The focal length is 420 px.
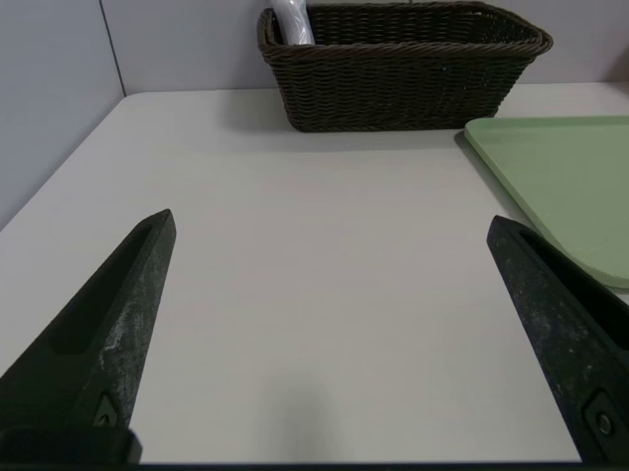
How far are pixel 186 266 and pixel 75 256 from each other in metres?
0.09

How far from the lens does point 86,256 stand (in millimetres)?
309

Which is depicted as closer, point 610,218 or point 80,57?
point 610,218

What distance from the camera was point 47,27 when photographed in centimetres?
41.5

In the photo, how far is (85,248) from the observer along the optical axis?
12.46 inches

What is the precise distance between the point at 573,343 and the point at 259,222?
276 millimetres

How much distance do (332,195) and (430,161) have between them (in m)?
0.12

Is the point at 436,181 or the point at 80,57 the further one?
the point at 80,57

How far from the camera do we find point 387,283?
0.28 meters

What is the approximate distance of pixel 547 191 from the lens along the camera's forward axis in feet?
1.22

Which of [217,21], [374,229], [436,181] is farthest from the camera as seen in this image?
[217,21]

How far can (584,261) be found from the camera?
29.8cm

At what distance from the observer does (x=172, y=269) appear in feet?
0.97

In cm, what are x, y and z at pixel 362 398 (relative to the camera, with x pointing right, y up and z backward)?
(2.4, -8.4, -21.7)

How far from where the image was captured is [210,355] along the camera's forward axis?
0.779ft

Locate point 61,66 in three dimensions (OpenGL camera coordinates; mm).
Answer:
(-272, 182, -442)

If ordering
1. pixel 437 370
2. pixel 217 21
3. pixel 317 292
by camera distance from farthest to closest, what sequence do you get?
1. pixel 217 21
2. pixel 317 292
3. pixel 437 370

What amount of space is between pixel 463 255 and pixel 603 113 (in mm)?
365

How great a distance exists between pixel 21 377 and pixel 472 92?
0.47 meters

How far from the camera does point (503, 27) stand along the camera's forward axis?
1.681ft

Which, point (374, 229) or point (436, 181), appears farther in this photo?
point (436, 181)

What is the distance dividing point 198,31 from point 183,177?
0.888ft

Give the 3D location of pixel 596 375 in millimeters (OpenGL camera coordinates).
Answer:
(52, -26, -79)
